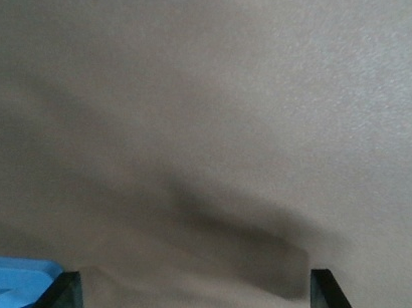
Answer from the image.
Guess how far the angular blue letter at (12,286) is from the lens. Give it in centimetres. 14.4 centimetres
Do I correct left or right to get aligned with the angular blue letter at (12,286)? left
